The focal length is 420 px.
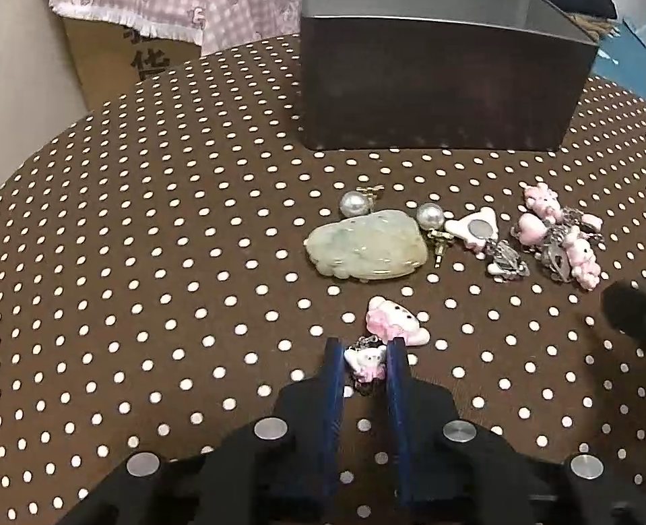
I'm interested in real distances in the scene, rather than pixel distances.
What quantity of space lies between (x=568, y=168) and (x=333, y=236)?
138 mm

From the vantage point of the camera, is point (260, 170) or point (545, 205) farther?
point (260, 170)

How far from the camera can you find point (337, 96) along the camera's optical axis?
173mm

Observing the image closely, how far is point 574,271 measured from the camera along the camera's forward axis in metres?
0.143

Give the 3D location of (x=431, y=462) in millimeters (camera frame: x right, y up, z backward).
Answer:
(20, -38, -71)

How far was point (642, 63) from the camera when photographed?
3.151 feet

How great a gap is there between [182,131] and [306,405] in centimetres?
17.3

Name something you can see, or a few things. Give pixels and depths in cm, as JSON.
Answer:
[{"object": "dark open box", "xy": [434, 98], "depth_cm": 17.4}, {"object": "pink charm", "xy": [397, 322], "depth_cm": 13.0}, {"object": "small pink-and-white charm", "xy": [365, 361], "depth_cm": 12.4}, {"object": "pale green jade pendant", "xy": [367, 248], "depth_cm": 14.9}, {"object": "round brown polka-dot table", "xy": [98, 280], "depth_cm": 15.2}]

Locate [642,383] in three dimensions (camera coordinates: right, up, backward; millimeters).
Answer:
(118, -48, -118)

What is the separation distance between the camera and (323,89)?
0.170 meters

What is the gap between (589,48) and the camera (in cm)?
14.6

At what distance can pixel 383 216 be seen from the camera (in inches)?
6.23

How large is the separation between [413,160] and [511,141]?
55 millimetres

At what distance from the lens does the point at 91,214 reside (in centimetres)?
17.4

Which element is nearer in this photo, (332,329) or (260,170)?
(332,329)

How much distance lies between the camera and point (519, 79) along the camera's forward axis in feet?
0.536

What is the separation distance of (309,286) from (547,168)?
13.9 centimetres

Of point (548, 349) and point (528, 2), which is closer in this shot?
point (548, 349)
